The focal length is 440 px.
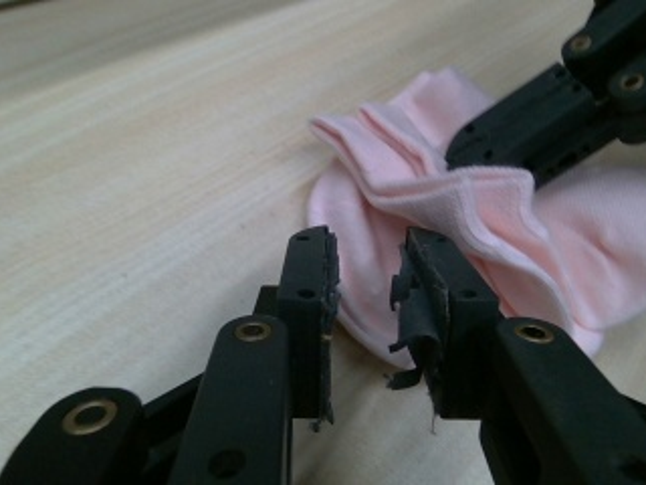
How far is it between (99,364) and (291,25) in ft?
0.499

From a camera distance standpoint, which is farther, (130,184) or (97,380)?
(130,184)

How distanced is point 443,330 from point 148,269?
0.079m

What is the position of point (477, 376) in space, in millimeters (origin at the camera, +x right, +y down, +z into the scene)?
(26, 23, 73)

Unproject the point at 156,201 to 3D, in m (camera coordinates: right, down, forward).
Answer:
(-0.048, -0.012, 0.127)

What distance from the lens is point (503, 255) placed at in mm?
94

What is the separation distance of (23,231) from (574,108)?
0.146 meters

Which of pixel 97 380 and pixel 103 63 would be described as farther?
pixel 103 63

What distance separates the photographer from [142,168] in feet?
0.434

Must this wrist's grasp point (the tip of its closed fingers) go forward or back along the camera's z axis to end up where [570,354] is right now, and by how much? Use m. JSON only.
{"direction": "back", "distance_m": 0.050}

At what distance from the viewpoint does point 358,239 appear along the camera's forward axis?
112mm

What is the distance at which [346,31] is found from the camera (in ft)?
0.624

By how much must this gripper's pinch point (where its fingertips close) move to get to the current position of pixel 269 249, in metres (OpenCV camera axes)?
(-0.027, -0.004, 0.013)

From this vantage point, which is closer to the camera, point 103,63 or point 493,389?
point 493,389

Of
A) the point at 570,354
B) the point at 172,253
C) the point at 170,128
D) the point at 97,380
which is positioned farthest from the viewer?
the point at 170,128

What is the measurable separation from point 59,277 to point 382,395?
0.282 feet

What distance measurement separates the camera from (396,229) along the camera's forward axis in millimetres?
112

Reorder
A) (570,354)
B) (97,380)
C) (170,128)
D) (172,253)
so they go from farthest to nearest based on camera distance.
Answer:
(170,128) → (172,253) → (97,380) → (570,354)

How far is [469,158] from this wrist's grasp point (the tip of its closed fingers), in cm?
4.2

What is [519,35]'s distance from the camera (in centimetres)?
21.8

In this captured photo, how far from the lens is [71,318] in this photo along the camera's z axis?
10.6cm

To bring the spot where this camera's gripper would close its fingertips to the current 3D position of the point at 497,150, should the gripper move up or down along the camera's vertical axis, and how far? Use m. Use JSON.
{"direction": "up", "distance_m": 0.031}

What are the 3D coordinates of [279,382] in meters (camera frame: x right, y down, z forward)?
(-0.006, 0.018, 0.058)

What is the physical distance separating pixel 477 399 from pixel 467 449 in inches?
1.50

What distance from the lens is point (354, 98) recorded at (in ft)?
0.549

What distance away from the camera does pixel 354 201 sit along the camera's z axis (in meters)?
0.118

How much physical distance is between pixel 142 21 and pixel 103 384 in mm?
139
